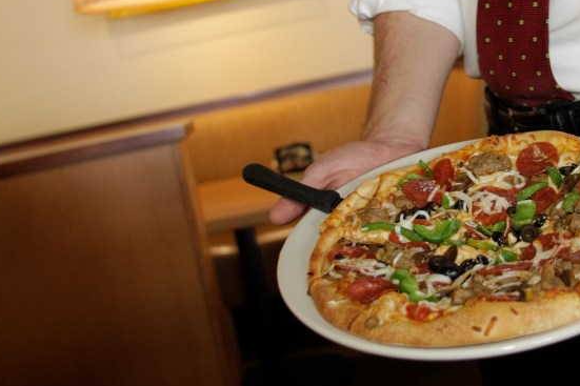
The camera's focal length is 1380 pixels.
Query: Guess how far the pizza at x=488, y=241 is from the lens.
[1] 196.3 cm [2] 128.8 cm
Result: 2
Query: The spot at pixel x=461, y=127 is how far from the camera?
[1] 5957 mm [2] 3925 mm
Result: 2
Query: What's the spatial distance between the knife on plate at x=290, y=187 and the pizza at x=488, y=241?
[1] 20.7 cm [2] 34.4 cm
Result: 1
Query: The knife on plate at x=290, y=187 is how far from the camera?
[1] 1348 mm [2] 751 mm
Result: 1
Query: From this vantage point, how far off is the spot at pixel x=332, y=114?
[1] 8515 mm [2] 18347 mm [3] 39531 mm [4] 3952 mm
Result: 4
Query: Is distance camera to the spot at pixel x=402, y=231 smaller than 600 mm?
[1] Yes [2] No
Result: 2
